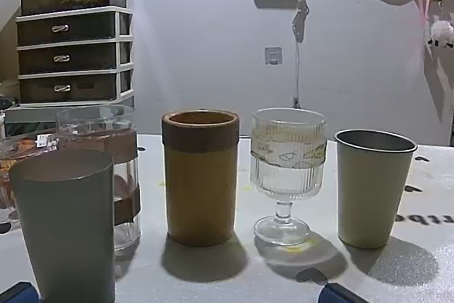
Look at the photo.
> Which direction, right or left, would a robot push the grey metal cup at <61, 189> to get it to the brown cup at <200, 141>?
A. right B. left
A. right
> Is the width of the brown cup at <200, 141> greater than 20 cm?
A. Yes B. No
B. No
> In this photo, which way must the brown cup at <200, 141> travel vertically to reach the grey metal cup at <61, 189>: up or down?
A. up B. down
B. down
